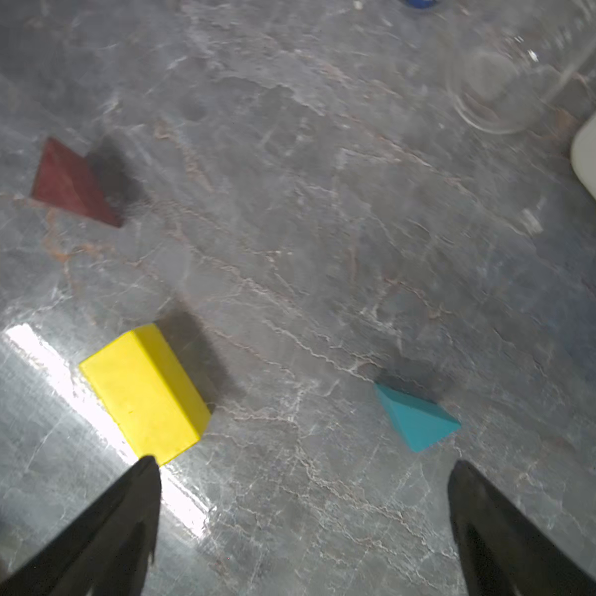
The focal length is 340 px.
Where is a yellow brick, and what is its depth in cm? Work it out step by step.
Position in the image: (146, 392)
Edges: (113, 341), (185, 449)
Size in the image = √((185 − 113)² + (449 − 341)²) = 130 px
Actual size ≈ 5.8 cm
Distance = focal length × actual size / size in the image = 340 × 5.8 / 130 = 15.2 cm
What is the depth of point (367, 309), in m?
0.197
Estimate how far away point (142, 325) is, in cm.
18.6
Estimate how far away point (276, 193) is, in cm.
19.3
